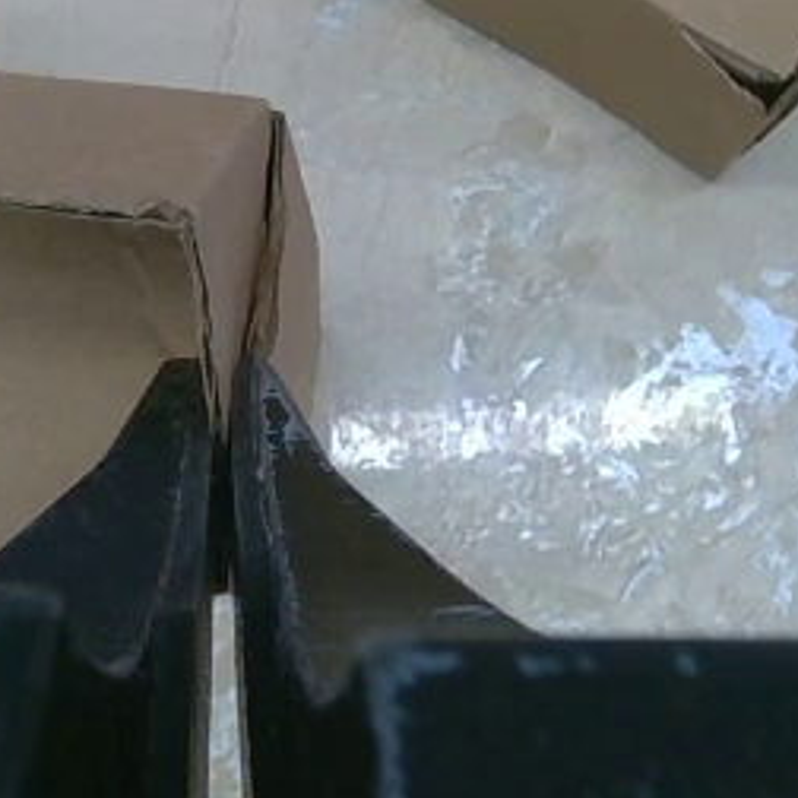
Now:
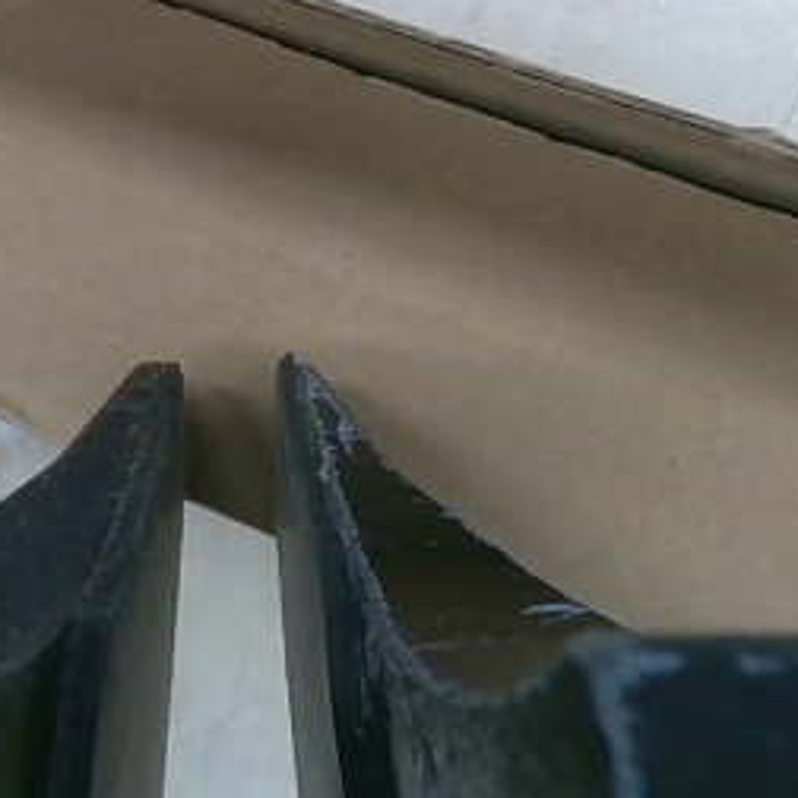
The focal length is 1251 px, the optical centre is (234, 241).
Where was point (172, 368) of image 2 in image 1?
moved
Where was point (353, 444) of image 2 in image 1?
on the gripper
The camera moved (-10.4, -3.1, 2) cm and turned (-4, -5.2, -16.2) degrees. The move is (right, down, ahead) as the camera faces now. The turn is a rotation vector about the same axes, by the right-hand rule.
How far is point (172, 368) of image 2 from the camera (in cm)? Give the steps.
Match in image 1: it moved, so can't triangulate
Estimated depth: about 14.3 cm
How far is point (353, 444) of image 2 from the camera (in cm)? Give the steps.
Match in image 1: it moves with the camera, so can't triangulate
Estimated depth: about 11.2 cm
